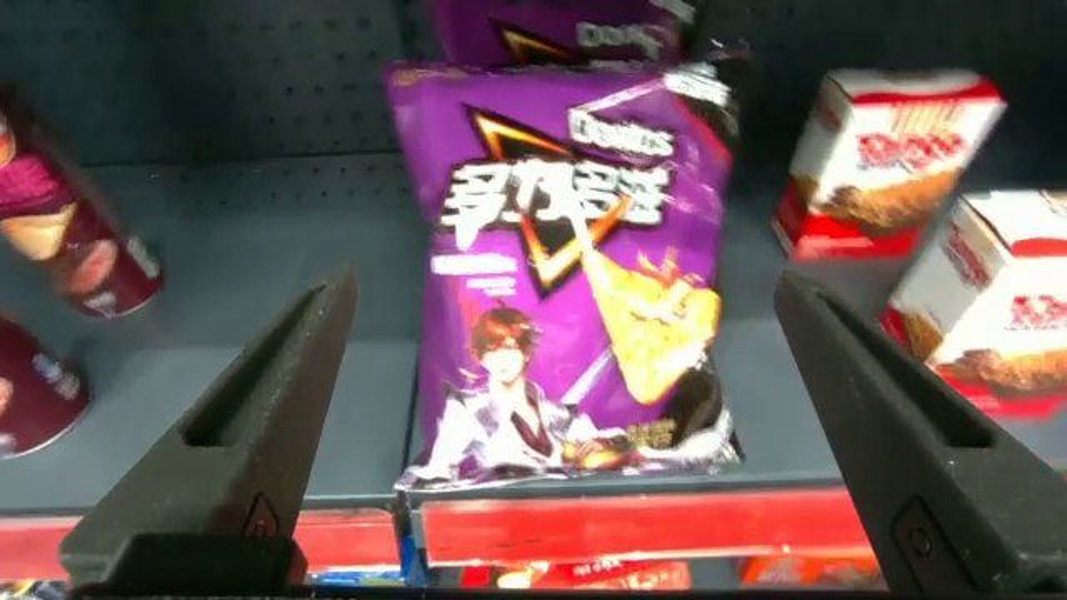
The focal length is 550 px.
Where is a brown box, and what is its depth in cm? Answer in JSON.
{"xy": [897, 124], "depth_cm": 36.9}
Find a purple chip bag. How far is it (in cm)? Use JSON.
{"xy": [569, 160], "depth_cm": 27.5}
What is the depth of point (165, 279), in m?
0.47
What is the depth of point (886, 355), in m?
0.09
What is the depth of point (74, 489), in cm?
34.4
